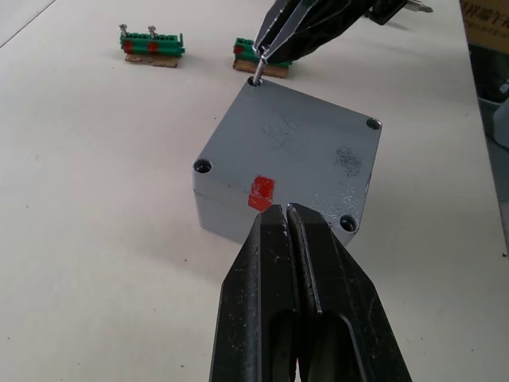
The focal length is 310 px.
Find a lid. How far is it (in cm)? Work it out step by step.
Position in the image: (290, 146)
Endpoints: (213, 133), (369, 179)
Size in the image = sqrt((369 - 213)**2 + (179 - 133)**2) = 163 px
Actual size ~ 7.4 cm
Depth = focal length * actual size / size in the image = 310 * 7.4 / 163 = 14.1 cm
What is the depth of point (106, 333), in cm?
14.8
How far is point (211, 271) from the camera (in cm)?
17.0
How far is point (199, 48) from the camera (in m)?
0.269
